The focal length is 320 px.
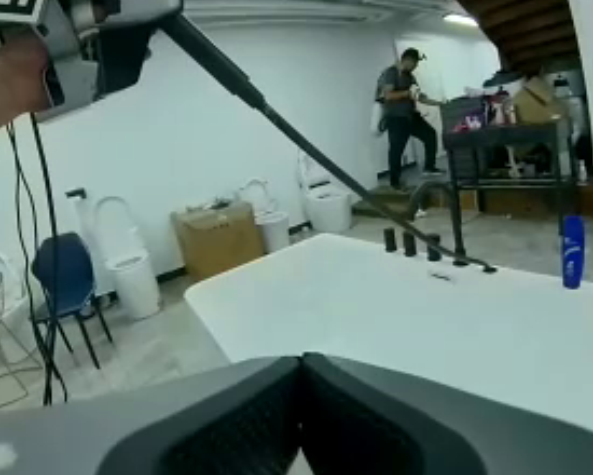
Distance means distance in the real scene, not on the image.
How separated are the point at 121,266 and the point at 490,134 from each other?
315.8 cm

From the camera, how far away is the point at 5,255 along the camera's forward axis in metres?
2.440

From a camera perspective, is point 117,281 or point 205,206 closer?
point 117,281

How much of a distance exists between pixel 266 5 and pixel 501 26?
302.7 centimetres

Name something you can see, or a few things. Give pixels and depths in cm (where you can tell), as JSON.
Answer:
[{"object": "hose", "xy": [313, 152]}, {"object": "tub", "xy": [479, 333], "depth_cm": 90.5}]

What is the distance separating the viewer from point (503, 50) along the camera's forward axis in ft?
11.880

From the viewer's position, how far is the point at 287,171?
3753 mm

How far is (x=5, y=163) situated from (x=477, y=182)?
4.355 meters

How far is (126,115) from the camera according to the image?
2814 mm

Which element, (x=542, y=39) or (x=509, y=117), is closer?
(x=509, y=117)

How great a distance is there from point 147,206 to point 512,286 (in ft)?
10.133

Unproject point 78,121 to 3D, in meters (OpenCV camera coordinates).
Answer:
(-2.043, -1.027, 2.612)

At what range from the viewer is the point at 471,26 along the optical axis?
5.229m

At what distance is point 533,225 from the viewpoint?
7.776ft

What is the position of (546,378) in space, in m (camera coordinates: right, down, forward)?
(0.665, 0.399, 0.724)

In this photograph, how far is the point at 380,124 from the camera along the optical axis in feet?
12.700

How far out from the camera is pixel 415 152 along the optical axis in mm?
4493
